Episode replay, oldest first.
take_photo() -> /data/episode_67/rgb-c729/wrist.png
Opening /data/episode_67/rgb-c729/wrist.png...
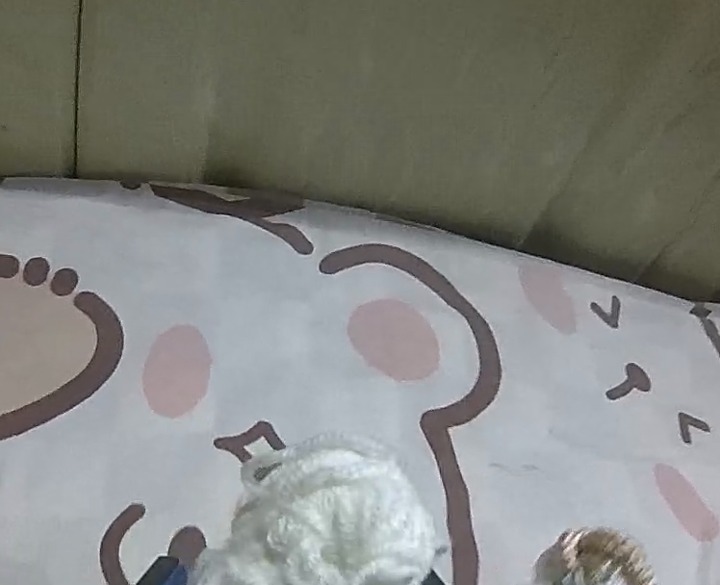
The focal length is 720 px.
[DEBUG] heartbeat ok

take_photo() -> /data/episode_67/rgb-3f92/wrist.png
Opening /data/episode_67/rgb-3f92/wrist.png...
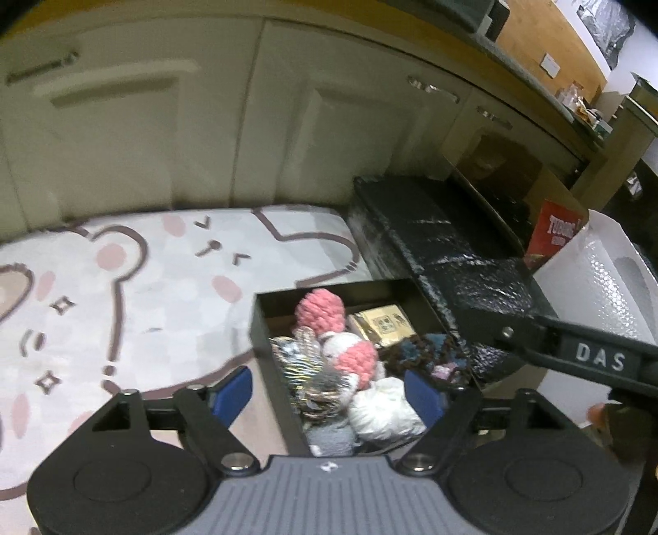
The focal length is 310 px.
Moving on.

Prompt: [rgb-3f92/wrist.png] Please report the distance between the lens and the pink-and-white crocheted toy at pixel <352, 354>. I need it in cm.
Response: 26.9 centimetres

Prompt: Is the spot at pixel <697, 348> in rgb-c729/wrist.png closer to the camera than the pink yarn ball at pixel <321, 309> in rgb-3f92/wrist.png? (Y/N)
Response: N

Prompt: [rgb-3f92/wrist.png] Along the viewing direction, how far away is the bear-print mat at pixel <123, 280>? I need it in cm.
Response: 31.6 centimetres

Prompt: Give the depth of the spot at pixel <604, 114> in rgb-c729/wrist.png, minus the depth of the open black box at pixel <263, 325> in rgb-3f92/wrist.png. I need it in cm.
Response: 8.9 centimetres

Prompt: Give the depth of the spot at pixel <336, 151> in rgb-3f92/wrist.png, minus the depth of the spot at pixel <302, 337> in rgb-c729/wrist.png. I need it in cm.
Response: 10.4 centimetres

